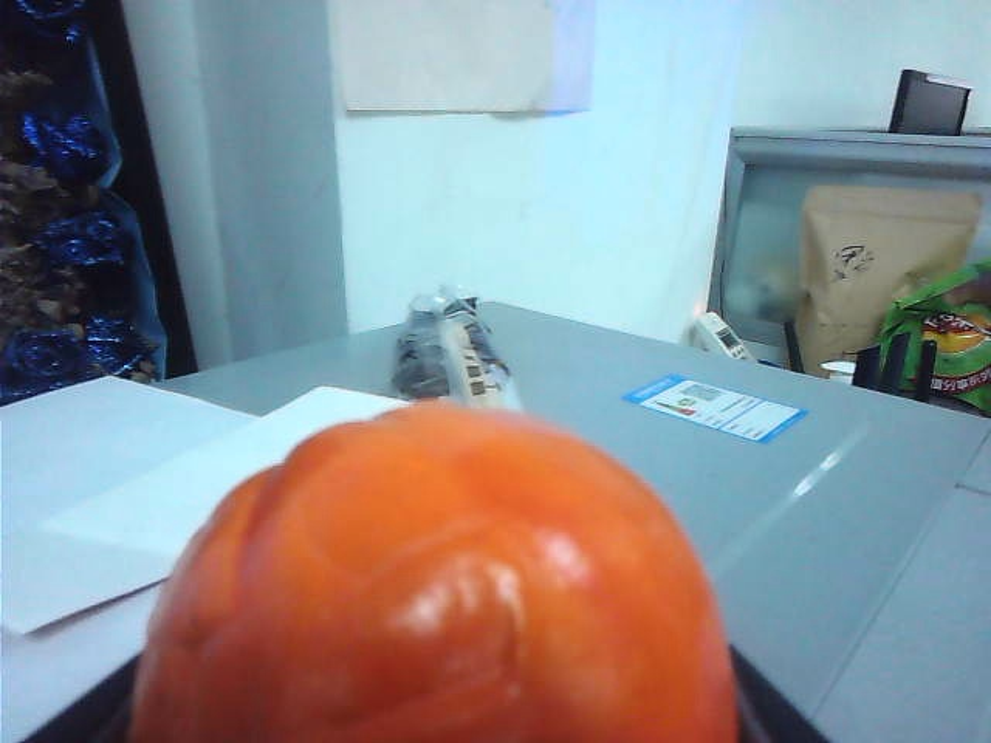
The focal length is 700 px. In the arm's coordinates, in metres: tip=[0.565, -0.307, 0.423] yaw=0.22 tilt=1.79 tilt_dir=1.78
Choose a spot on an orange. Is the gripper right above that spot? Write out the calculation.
Orange: pixel (434, 581)
Where the gripper would land: (440, 654)
Gap right in the image: about 0.004 m
Gap up in the image: about -0.023 m (measured parallel to the ground, though from here the point appears above the landing spot)
Image right, in the arm's axes = (cos(yaw), sin(yaw)) = (cos(0.22), sin(0.22)) = (0.976, 0.218)
Image up, in the arm's axes = (-sin(yaw), cos(yaw)) = (-0.218, 0.976)
Move = gap right * image right + gap up * image up = 0.004 * (0.976, 0.218) + (-0.023) * (-0.218, 0.976) = (0.009, -0.022) m
New position = tip + move = (0.565, -0.307) + (0.009, -0.022) = (0.574, -0.329) m
Distance to move = sqrt(0.009^2 + (-0.022)^2) = 0.024 m
Lined up (within 0.02 m)? 0.024 >= 0.02, so no
